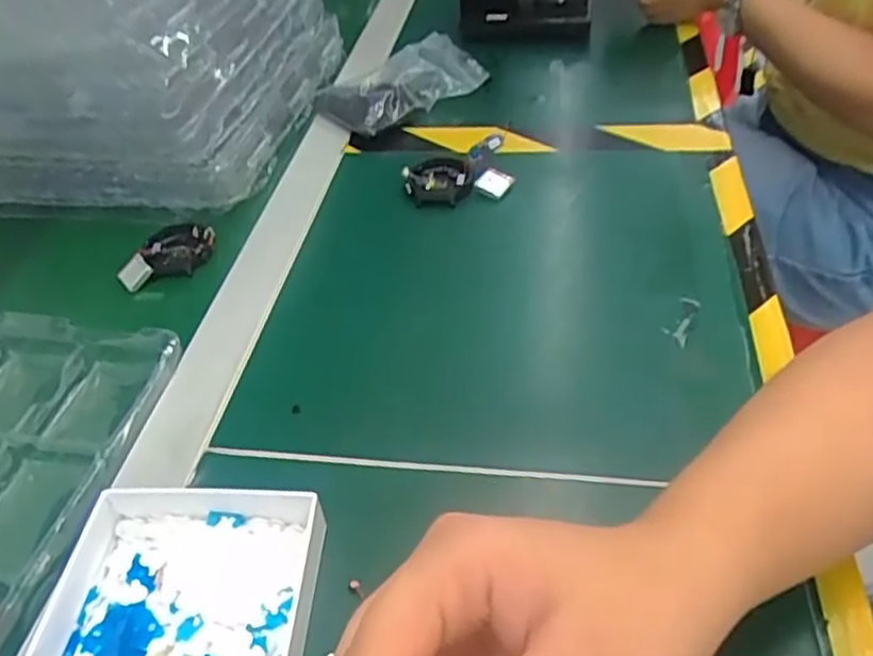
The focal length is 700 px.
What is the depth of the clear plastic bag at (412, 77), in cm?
61.1
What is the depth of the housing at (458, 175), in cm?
51.0
